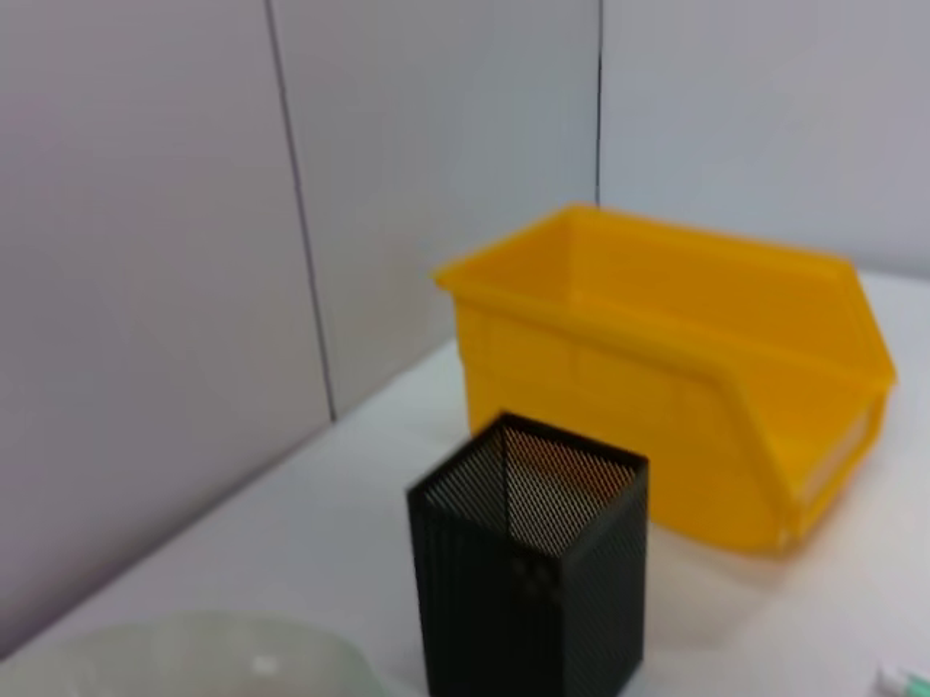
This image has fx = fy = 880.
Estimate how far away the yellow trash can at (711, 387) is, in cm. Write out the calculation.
True size: about 23.9 cm
Opposite edges: (458, 336), (881, 422)
Apparent size = sqrt((881 - 458)^2 + (422 - 336)^2) = 432 px
Distance from the camera = focal length * true size / apparent size = 880 * 23.9 / 432 = 48.7 cm
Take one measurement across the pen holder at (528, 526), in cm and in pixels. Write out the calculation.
True size: about 9.5 cm
Opposite edges: (414, 555), (645, 555)
Apparent size = 645 - 414 = 231 px
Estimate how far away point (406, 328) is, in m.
0.65
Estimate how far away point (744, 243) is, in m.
0.52
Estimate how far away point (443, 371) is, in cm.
65.4
